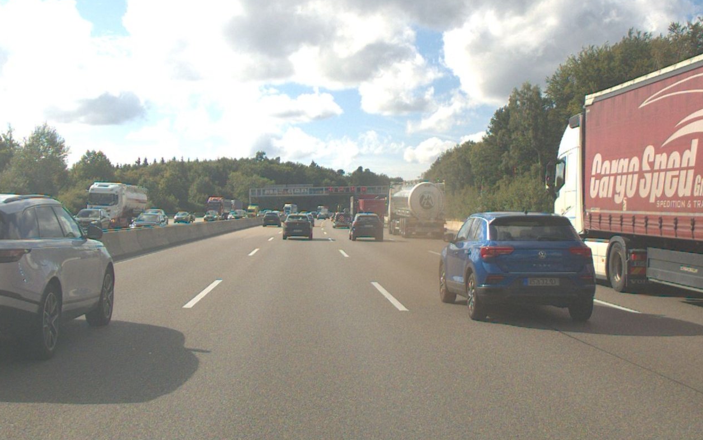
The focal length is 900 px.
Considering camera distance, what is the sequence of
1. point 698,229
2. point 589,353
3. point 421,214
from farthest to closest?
point 421,214 > point 698,229 > point 589,353

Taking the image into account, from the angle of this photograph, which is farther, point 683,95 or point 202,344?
point 683,95

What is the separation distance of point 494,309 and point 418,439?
5.76 m

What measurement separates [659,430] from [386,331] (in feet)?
18.6

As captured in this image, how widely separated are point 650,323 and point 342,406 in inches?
285

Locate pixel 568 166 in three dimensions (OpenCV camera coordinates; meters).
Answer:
(5.33, -1.24, 22.39)

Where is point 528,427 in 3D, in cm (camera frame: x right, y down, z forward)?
(128, 144, 664)

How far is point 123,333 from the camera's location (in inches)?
449

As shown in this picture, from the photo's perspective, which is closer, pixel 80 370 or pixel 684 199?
pixel 80 370

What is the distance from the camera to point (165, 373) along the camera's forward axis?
8.61 metres

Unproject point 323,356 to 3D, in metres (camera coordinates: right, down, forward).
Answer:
(-0.30, 1.40, 9.76)

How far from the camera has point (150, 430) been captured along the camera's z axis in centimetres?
645

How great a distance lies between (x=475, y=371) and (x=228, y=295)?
27.7 feet

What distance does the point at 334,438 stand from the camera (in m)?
6.24

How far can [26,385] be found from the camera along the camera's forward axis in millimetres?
7849

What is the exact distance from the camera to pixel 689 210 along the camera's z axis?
1532 cm

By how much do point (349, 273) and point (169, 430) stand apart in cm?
1697

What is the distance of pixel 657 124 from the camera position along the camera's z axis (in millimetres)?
16807

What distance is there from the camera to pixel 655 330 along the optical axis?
40.5 ft

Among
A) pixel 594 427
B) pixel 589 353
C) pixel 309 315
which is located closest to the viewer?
pixel 594 427

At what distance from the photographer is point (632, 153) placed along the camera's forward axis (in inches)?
709

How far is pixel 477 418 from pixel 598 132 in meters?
14.8

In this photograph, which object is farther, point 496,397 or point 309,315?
point 309,315
